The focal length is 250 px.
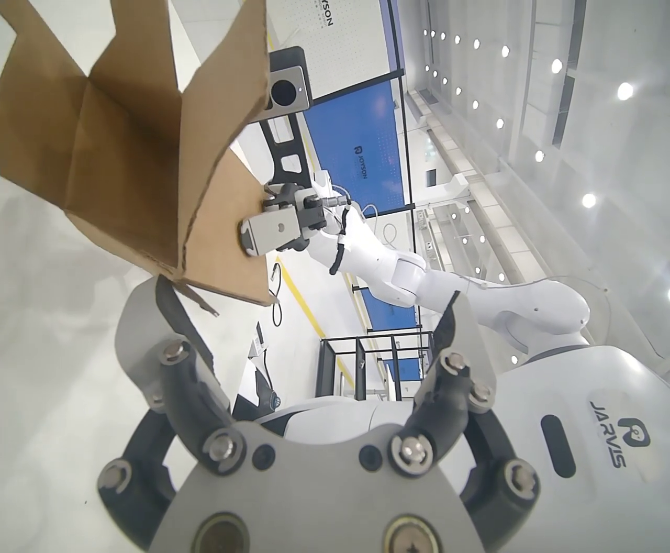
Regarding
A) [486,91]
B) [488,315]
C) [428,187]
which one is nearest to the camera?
[488,315]

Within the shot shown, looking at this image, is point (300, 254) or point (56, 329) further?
point (300, 254)

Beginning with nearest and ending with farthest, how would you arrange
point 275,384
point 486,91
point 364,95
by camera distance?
point 275,384 < point 364,95 < point 486,91

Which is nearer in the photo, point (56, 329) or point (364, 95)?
point (56, 329)

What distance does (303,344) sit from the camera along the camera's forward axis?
2.222 metres

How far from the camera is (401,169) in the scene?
298.5 centimetres

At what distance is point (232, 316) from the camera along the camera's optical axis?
44.2 cm

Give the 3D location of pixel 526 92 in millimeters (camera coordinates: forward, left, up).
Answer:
(3743, -3355, 3062)

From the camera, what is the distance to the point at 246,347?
18.57 inches

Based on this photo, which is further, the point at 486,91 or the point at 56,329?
the point at 486,91

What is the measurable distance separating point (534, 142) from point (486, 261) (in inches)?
87.27

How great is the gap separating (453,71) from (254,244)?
7.409 metres

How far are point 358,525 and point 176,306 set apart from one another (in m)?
0.090

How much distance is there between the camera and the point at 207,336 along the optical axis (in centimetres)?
37.6

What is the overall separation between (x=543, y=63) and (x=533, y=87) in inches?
14.26

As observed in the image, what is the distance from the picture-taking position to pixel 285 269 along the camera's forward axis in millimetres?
2087

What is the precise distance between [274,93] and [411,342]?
3.649m

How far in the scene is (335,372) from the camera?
2.747 meters

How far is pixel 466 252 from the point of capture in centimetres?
540.9

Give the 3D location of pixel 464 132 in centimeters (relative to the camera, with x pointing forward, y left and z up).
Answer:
(539.6, -321.8, 330.7)

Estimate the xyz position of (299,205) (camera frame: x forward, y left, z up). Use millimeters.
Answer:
(183, 15, 55)

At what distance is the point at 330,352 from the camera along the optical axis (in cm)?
264.7

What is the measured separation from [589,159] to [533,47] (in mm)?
1898
